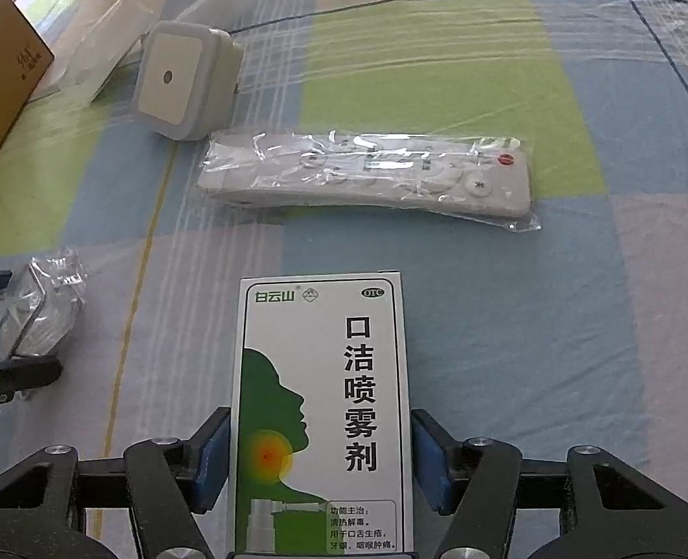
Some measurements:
What's the length of the vector from the point at (417,5) to the point at (198,165) (inches)? Number only. 6.9
What is the distance between the camera and the point at (441,24) (inches)? Number only. 10.4
Locate a checked tablecloth and estimate the distance from the camera (inches). (551,310), 6.9 inches
